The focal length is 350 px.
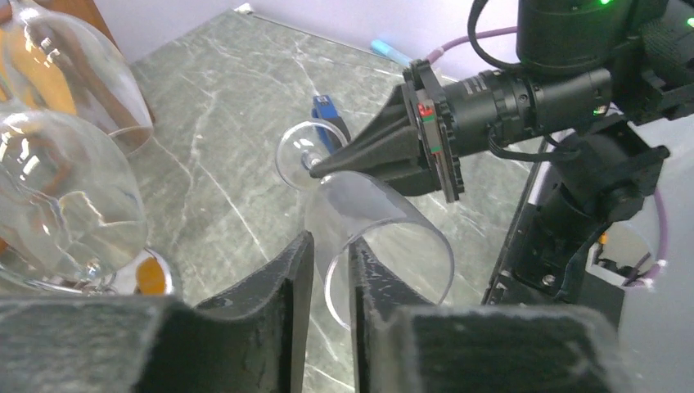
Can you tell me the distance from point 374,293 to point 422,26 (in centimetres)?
66.8

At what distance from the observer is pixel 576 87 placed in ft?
0.754

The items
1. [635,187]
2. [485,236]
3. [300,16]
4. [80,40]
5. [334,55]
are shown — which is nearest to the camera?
[80,40]

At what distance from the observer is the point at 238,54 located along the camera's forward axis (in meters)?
0.675

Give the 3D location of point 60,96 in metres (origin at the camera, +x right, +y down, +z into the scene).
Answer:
(-0.185, -0.066, 0.226)

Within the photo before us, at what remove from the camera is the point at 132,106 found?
0.877 ft

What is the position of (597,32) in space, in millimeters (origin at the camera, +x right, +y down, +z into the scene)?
(145, -96, 202)

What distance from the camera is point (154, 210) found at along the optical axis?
0.449m

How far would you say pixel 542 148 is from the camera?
0.513m

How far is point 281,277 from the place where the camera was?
95 mm

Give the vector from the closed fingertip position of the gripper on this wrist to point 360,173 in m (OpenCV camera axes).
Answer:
(0.016, -0.035, 0.097)

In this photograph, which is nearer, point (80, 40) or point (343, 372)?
point (80, 40)

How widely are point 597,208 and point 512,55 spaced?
0.364m

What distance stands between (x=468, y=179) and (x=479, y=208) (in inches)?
1.94

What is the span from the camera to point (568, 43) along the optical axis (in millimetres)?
208

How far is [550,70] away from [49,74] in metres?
0.318

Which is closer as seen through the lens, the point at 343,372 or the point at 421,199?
the point at 343,372

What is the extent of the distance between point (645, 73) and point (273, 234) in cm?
36.9

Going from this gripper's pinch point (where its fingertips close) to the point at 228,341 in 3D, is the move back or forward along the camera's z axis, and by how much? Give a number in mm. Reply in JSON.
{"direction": "back", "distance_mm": 104}

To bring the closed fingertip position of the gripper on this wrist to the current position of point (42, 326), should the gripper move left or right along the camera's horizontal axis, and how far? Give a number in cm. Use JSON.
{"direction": "left", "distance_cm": 2.2}

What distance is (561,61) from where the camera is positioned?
0.713 feet

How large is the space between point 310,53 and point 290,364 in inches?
26.76

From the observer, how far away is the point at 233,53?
67.8 centimetres

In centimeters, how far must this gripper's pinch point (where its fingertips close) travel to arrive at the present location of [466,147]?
14.9

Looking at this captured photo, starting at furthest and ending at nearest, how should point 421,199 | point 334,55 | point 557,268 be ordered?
point 334,55, point 421,199, point 557,268

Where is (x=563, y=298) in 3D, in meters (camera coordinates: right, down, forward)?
(0.232, 0.106, 0.374)

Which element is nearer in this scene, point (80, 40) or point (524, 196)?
point (80, 40)
